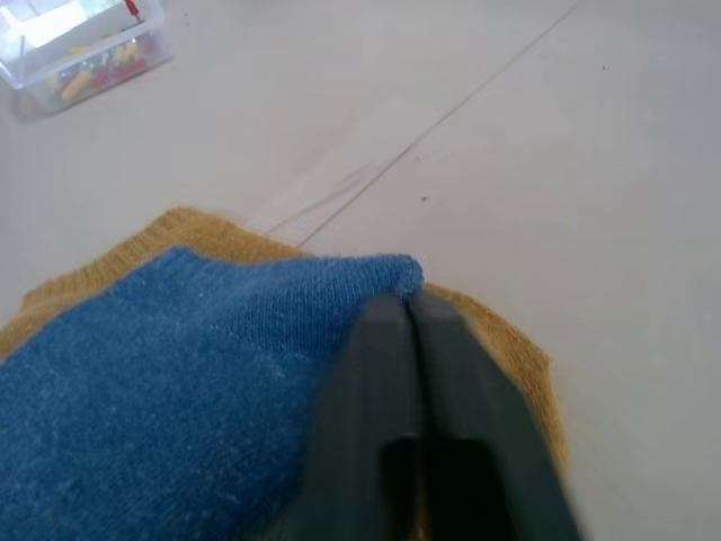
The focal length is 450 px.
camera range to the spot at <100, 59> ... 26.1 centimetres.
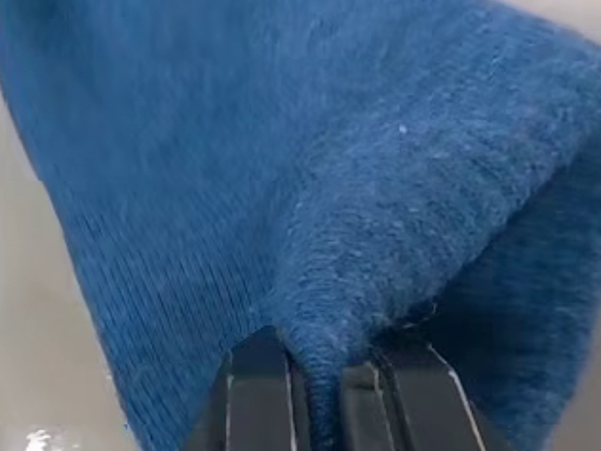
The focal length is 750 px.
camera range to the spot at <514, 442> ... 9.4 centimetres.
